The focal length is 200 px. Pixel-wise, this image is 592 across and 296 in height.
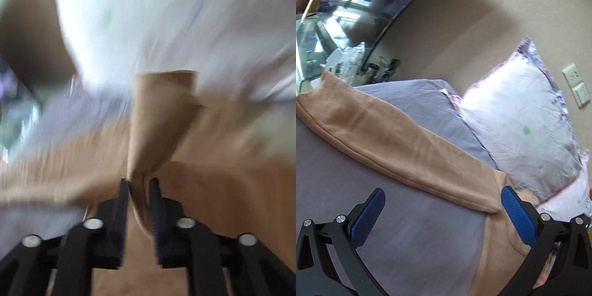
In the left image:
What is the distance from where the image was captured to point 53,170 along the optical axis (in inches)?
13.40

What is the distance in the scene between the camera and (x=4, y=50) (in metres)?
0.55

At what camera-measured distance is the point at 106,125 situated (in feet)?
1.13

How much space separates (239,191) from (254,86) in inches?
4.83

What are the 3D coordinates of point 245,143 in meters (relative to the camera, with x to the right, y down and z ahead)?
(0.121, -0.005, 0.232)

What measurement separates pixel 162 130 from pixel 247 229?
13.9 centimetres

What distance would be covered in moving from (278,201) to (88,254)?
195 mm

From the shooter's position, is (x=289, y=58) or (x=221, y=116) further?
(x=221, y=116)

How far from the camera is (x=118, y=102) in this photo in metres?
0.36

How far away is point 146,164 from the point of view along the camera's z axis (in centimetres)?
12.2

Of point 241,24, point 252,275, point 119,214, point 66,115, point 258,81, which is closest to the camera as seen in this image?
point 252,275

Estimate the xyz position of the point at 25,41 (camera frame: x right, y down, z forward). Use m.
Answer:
(-0.430, -0.373, 0.551)

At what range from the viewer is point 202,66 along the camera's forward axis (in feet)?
0.70

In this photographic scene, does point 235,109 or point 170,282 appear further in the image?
point 235,109

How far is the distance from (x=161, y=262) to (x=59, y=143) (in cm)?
35.9

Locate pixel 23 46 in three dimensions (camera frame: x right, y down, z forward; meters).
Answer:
(-0.447, -0.361, 0.563)

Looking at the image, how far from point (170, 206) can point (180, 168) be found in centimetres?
13.4

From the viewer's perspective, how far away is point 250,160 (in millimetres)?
217

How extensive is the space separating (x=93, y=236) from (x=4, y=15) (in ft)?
2.54

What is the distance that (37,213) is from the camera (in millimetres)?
311

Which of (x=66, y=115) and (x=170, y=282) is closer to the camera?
(x=170, y=282)

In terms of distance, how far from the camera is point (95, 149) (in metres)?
0.33

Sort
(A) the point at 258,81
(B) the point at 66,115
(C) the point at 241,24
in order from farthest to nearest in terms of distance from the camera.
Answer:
(B) the point at 66,115 → (A) the point at 258,81 → (C) the point at 241,24
